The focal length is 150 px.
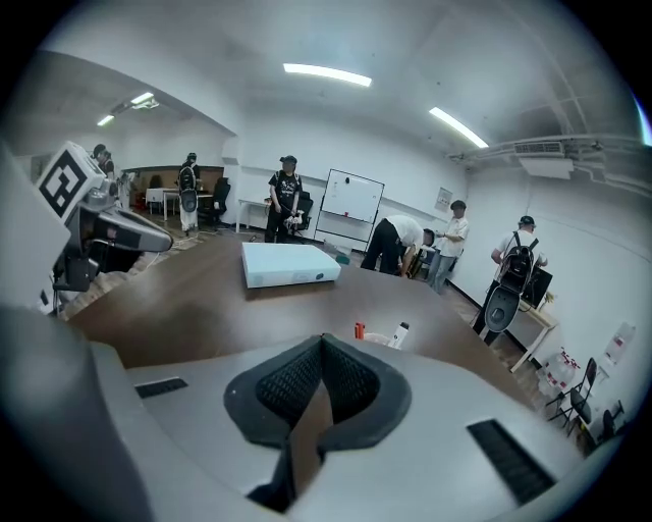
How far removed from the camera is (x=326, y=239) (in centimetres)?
361.6

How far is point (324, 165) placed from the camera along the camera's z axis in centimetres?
306.7

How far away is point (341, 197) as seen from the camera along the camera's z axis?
3219 millimetres

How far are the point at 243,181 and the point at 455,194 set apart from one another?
5.413 metres

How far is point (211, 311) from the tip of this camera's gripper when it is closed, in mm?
332

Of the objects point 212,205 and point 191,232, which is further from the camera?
point 212,205

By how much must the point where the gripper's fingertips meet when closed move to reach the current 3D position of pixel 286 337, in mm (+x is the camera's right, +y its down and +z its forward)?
(-73, 118, 198)

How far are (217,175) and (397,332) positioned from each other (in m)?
4.563

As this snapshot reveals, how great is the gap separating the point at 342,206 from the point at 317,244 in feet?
3.411

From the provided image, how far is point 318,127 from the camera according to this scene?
9.074ft

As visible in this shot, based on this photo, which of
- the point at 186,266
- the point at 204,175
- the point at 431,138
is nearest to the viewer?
the point at 186,266

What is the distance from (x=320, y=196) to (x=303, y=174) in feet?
2.008

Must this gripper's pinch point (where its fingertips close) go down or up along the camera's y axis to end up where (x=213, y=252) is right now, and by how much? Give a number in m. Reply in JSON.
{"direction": "up", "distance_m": 0.077}

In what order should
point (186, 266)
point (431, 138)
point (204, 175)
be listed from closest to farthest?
point (186, 266)
point (431, 138)
point (204, 175)

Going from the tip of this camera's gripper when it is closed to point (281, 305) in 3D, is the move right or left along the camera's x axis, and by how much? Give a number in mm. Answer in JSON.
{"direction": "left", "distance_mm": 107}

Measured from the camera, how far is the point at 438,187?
3156mm

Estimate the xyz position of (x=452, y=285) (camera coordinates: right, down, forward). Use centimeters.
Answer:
(333.5, 72.2, 328.1)

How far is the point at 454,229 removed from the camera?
1.983 metres

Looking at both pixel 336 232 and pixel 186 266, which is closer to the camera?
pixel 186 266

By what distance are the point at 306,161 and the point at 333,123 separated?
1060mm

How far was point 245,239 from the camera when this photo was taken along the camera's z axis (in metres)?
2.991

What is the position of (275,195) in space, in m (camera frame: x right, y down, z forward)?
(-0.744, -0.965, 2.206)

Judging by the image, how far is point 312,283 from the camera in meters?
0.535

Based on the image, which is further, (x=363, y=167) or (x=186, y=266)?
(x=363, y=167)

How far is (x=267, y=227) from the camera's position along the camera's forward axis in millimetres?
2452

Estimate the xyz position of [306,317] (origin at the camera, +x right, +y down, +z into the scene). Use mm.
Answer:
(-46, 152, 377)

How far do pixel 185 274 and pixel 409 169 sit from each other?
4173 millimetres
